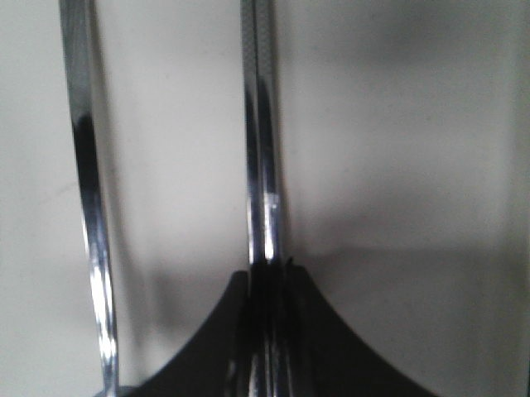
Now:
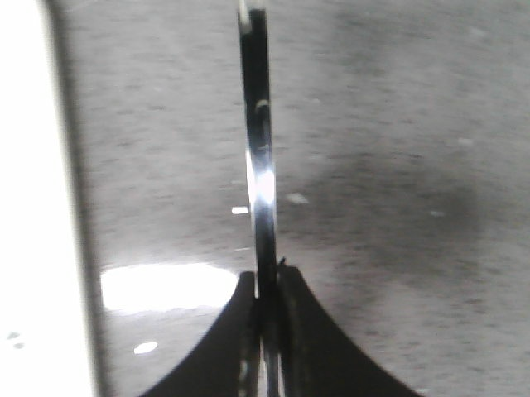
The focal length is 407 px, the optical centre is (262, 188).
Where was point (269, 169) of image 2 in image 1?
moved
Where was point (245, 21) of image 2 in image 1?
moved
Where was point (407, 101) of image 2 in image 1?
out of view
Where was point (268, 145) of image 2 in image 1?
moved
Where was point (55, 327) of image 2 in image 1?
out of view
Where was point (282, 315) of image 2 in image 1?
on the gripper
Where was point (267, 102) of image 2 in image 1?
moved
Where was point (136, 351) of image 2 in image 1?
out of view
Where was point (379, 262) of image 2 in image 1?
out of view
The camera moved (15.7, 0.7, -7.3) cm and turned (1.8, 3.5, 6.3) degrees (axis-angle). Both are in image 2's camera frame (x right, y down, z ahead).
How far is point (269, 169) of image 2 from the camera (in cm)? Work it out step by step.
In image 1: it moved, so can't triangulate
Depth by eye ~ 8.9 cm
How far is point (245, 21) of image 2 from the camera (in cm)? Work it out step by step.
In image 1: it moved, so can't triangulate
Depth by eye ~ 7.1 cm
